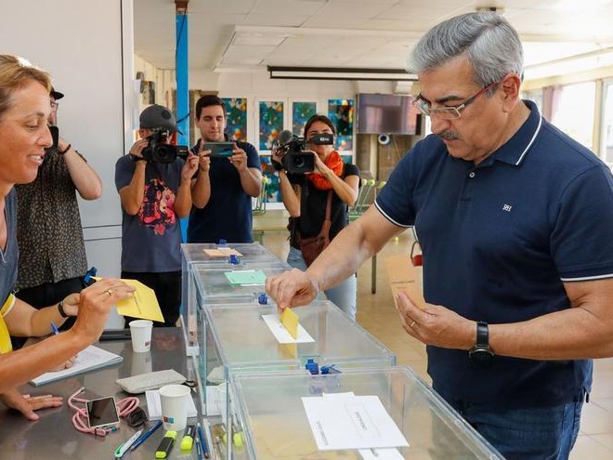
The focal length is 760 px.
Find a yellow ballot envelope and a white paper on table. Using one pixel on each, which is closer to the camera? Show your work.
Yellow ballot envelope: at (139, 302), depth ≈ 159.5 cm
White paper on table: at (351, 423), depth ≈ 120.4 cm
Comparison: 120.4 < 159.5
Closer to the camera: white paper on table
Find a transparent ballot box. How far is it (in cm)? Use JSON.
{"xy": [267, 352], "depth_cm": 146.8}
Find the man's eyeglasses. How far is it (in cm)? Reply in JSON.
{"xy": [448, 109], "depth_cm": 154.2}
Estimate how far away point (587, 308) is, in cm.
141.6
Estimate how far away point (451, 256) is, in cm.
160.3
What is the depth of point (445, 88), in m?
1.53
